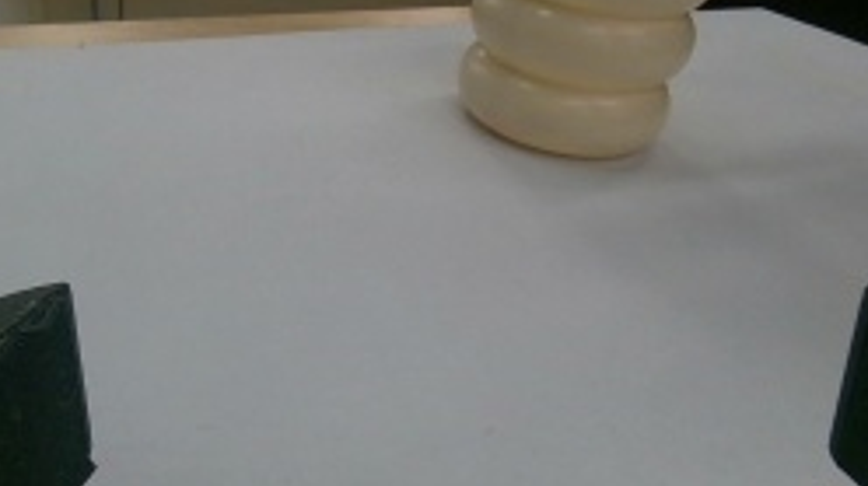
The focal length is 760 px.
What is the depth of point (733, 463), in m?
0.204
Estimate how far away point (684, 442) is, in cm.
20.8
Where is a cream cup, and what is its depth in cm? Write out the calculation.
Location: (589, 26)
Endpoints: (474, 5), (690, 48)
Size in pixels = √((690 - 474)² + (48 - 5)²) = 220 px
Real size ≈ 9.7 cm
Depth = focal length × real size / size in pixels = 760 × 9.7 / 220 = 33.5 cm
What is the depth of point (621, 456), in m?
0.201
